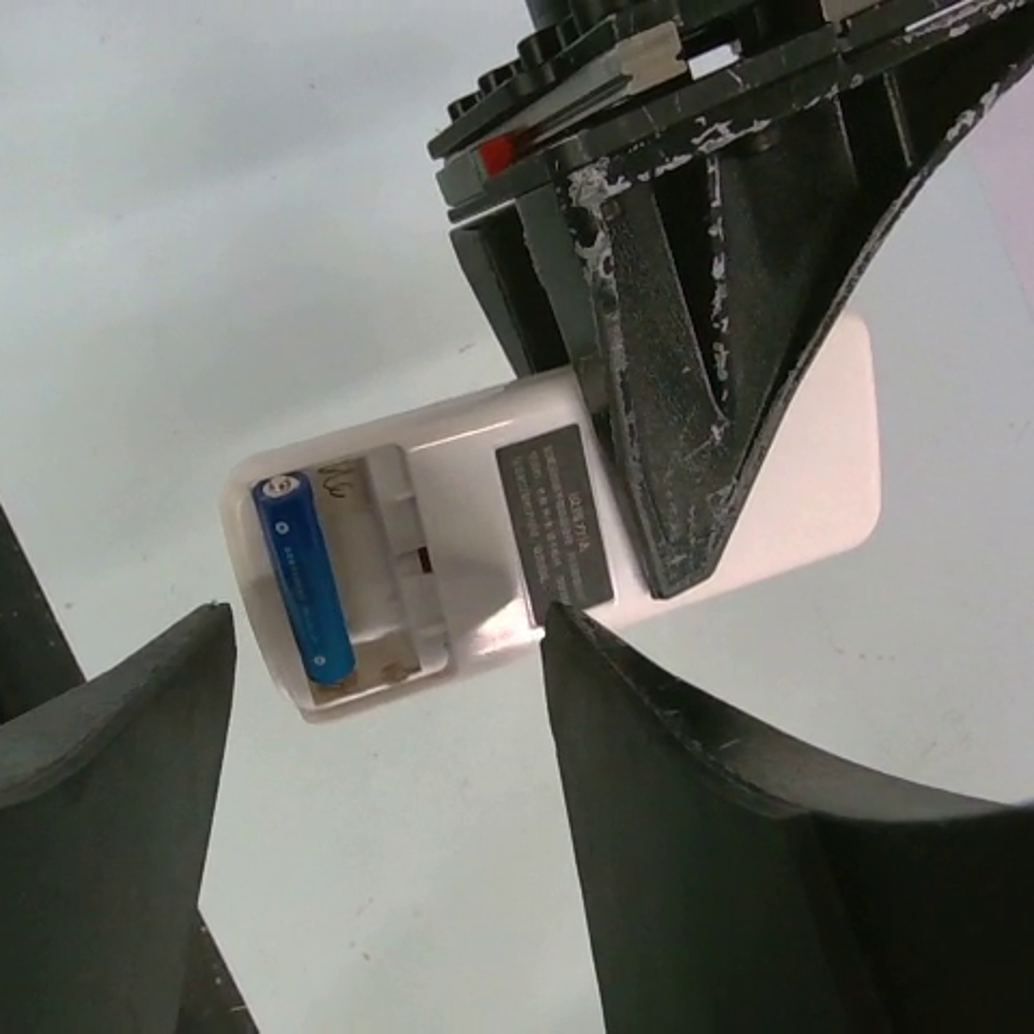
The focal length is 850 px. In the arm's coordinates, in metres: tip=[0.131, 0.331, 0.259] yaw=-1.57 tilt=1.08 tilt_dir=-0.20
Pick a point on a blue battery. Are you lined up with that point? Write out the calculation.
Blue battery: at (294, 537)
Spot straight below the gripper: (350, 622)
Gap right in the picture ~ -0.014 m
Gap up in the picture ~ 0.016 m
Picture right, in the arm's axes = (cos(yaw), sin(yaw)) = (cos(-1.57), sin(-1.57)) = (0.001, -1.000)
Picture up, in the arm's axes = (-sin(yaw), cos(yaw)) = (1.000, 0.001)
Move = gap right * picture right + gap up * picture up = -0.014 * (0.001, -1.000) + 0.016 * (1.000, 0.001) = (0.016, 0.014) m
Goal = tip + move = (0.131, 0.331) + (0.016, 0.014) = (0.147, 0.345) m
Length of the move = sqrt(0.016**2 + 0.014**2) = 0.021 m
Lined up (within 0.02 m)? 0.021 >= 0.02, so no
